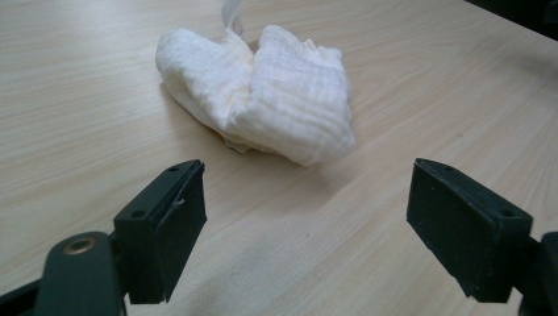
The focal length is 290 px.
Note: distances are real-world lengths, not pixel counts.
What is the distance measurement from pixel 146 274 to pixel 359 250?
0.403 feet

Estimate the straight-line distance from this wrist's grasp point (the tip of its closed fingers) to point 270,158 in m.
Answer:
0.080

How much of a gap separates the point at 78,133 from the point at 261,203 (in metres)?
0.125

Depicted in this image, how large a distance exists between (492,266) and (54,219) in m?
0.181

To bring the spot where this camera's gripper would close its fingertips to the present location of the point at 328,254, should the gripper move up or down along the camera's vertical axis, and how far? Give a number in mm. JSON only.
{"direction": "down", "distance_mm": 45}

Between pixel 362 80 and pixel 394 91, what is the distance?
3.1 centimetres

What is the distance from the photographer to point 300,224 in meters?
0.164

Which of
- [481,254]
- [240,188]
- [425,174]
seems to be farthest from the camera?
[240,188]

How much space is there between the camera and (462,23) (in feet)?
1.438

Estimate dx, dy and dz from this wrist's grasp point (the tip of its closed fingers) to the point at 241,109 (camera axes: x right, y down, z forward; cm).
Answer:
(-2.8, -3.2, 2.9)

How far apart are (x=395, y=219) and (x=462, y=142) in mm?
113

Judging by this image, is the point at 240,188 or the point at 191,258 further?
the point at 240,188

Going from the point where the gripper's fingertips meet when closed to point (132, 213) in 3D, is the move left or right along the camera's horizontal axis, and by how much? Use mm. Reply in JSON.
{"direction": "left", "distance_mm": 44}

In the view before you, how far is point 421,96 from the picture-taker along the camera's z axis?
274 millimetres

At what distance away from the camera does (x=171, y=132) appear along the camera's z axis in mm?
193

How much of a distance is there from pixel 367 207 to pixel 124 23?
279mm

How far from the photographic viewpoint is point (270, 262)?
0.147m

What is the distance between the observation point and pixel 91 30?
0.257 m

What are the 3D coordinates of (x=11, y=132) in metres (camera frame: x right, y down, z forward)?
(-0.164, -0.016, 0.174)

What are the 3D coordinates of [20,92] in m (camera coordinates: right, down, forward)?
(-0.178, -0.045, 0.195)

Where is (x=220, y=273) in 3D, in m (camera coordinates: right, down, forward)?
(-0.029, 0.056, 0.140)

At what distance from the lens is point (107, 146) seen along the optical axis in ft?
0.583

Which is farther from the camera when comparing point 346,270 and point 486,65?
point 486,65

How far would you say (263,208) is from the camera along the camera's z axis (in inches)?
6.56

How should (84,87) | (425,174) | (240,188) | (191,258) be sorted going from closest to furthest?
(425,174) < (191,258) < (240,188) < (84,87)

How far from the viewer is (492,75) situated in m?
0.334

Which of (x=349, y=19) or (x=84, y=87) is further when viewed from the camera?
(x=349, y=19)
